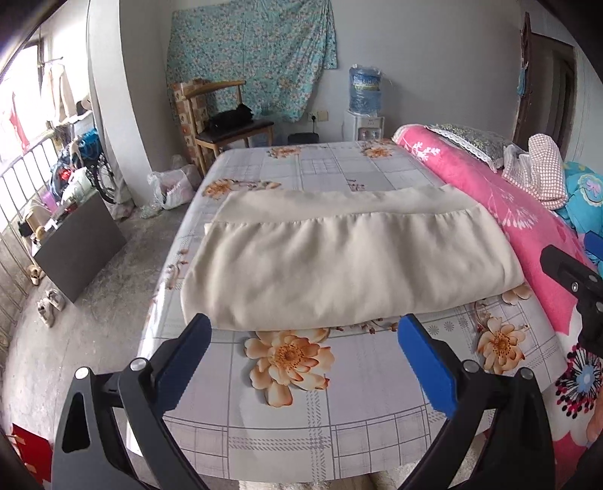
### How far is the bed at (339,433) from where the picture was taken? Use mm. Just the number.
170

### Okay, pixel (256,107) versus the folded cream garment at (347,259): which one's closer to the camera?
folded cream garment at (347,259)

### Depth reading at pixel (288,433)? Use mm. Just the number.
173

